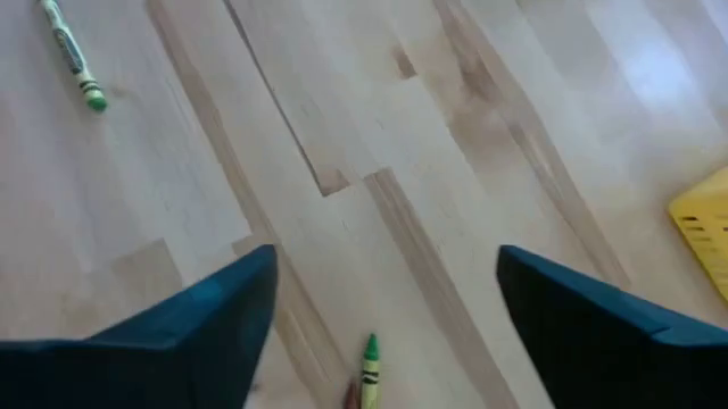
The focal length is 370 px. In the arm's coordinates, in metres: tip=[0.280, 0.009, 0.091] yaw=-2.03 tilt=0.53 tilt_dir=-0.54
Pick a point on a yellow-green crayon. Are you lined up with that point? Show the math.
Yellow-green crayon: pixel (74, 58)
Where the gripper would land: (372, 266)
Error right in the picture ≈ -0.166 m
Error up in the picture ≈ 0.112 m
Picture right, in the arm's axes = (cos(yaw), sin(yaw)) = (cos(-2.03), sin(-2.03)) = (-0.443, -0.896)
Picture up, in the arm's axes = (-sin(yaw), cos(yaw)) = (0.896, -0.443)
Move = error right × picture right + error up × picture up = -0.166 × (-0.443, -0.896) + 0.112 × (0.896, -0.443) = (0.174, 0.099) m
Goal = tip + move = (0.280, 0.009) + (0.174, 0.099) = (0.454, 0.108) m
Length of the move = √(0.174² + 0.099²) = 0.200 m
Lined up (within 0.02 m)? 0.200 ≥ 0.02, so no
